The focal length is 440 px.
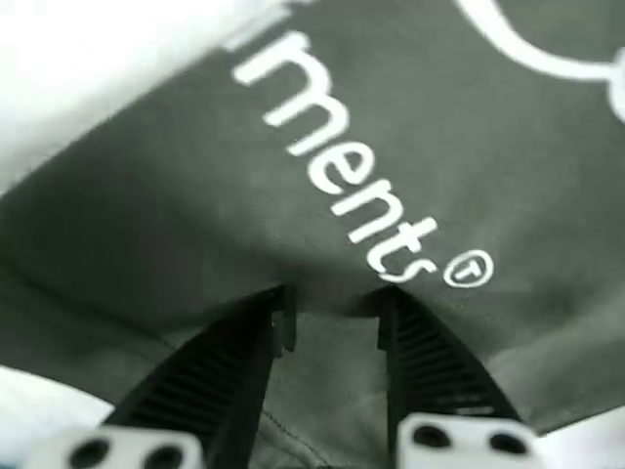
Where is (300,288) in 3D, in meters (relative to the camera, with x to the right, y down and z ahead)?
(-0.001, 0.015, 0.112)

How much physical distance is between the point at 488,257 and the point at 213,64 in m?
0.079

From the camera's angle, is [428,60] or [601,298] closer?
[428,60]

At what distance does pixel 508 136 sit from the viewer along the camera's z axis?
0.091 metres

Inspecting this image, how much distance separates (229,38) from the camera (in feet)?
0.248

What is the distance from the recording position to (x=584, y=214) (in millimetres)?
105

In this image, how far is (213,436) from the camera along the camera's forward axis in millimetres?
80

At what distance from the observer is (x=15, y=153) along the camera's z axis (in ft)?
0.279

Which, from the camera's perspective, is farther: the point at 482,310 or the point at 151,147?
the point at 482,310

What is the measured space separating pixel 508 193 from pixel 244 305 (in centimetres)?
6.8

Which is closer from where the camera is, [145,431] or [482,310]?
[145,431]

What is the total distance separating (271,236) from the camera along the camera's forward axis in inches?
4.00

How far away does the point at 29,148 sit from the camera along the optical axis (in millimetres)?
84

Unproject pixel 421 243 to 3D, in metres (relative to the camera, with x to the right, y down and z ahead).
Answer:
(0.029, 0.004, 0.107)

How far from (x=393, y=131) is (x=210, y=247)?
4.8 cm

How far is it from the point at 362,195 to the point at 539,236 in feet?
0.152

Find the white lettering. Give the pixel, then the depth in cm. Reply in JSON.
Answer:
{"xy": [320, 177], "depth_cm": 9.4}

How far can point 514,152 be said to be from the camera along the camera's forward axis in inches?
3.69
